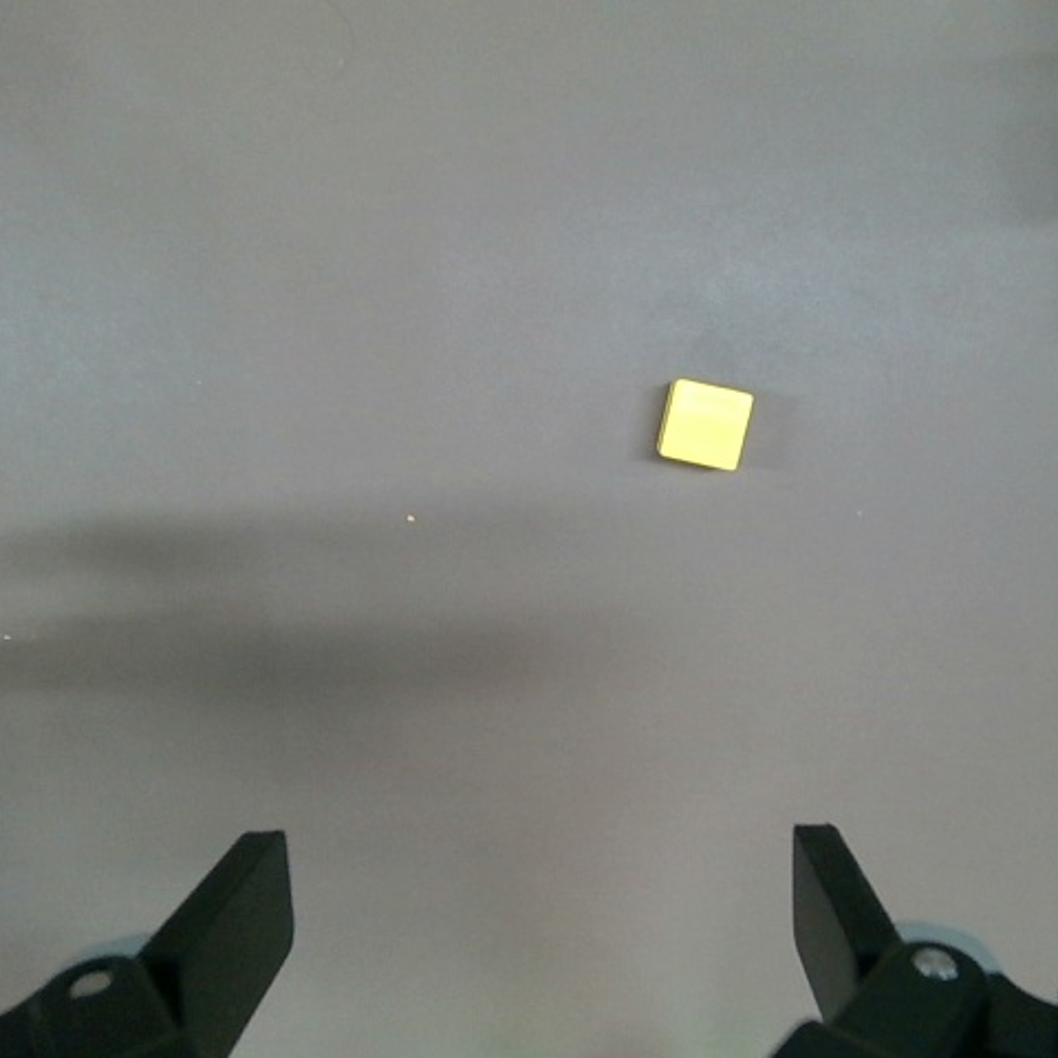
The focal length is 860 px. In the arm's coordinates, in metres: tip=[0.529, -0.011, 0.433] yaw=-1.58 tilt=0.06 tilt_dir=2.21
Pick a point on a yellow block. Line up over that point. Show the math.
Yellow block: at (708, 417)
Where the gripper would land: (606, 522)
Gap right in the image ≈ 0.067 m
Gap up in the image ≈ 0.073 m
Image right, in the arm's axes = (cos(yaw), sin(yaw)) = (cos(-1.58), sin(-1.58)) = (-0.009, -1.000)
Image up, in the arm's axes = (-sin(yaw), cos(yaw)) = (1.000, -0.009)
Move = gap right · image right + gap up · image up = 0.067 · (-0.009, -1.000) + 0.073 · (1.000, -0.009) = (0.072, -0.068) m
New position = tip + move = (0.529, -0.011) + (0.072, -0.068) = (0.601, -0.079) m
Length of the move = √(0.072² + (-0.068)²) = 0.099 m
Already lined up (within 0.02 m)? 0.099 ≥ 0.02, so no
